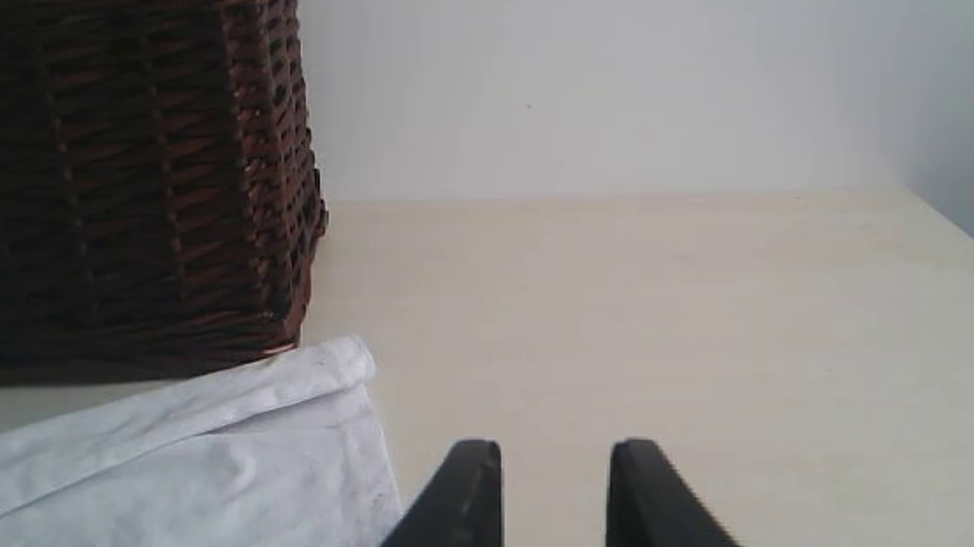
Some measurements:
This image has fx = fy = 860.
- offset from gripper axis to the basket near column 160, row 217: 18.9 centimetres to the left and 5.9 centimetres down.
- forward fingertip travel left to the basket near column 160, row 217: 31.3 centimetres.
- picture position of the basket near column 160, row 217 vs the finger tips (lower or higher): Higher.
